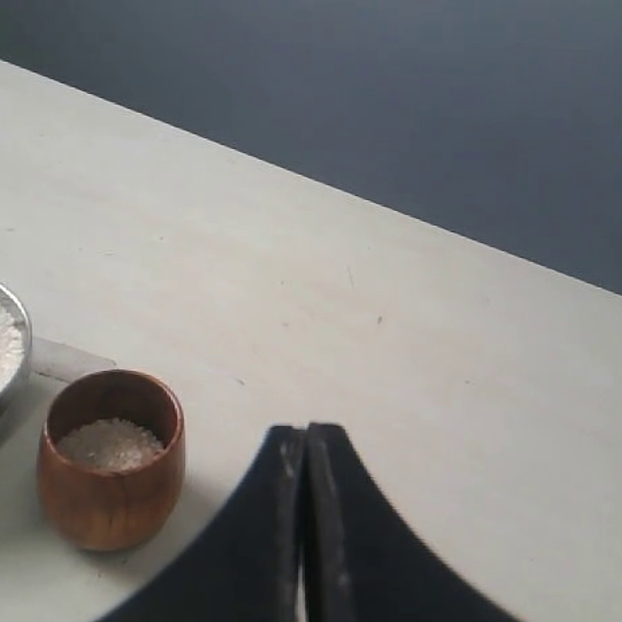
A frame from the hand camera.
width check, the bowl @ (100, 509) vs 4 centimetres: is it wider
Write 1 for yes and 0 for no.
1
